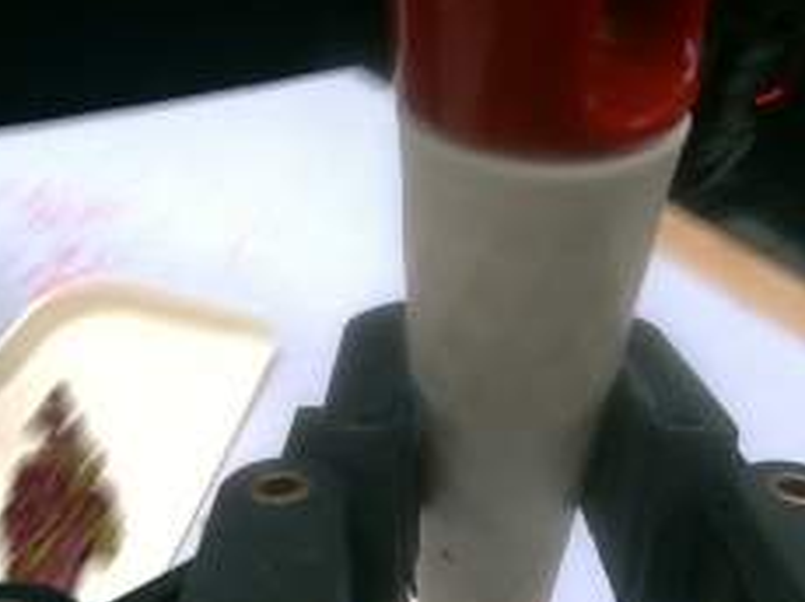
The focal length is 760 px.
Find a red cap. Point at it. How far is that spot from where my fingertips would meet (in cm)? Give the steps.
Where the fingertips would meet: pixel (492, 390), depth ≈ 11.2 cm
Red cap: pixel (551, 15), depth ≈ 5.4 cm
Forward = object depth - fingertip depth = 5.4 - 11.2 = -5.8 cm
Right of the fingertips ≈ 0.0 cm
Down from the fingertips ≈ -3.0 cm
Straight-line distance = √(forward² + right² + down²) = √((-5.8)² + 0.0² + (-3.0)²) = 6.5 cm
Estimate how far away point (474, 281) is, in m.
0.070
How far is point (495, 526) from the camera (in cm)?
9.2
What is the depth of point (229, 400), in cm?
34.1
